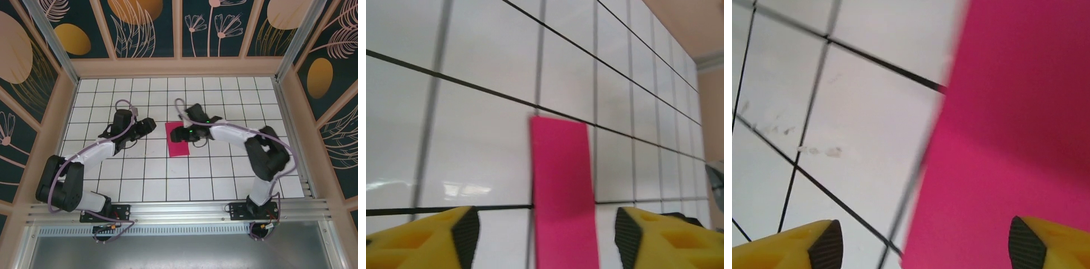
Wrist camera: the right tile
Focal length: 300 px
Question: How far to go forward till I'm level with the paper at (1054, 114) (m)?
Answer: 0.049 m.

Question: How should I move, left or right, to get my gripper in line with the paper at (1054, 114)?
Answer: Right.

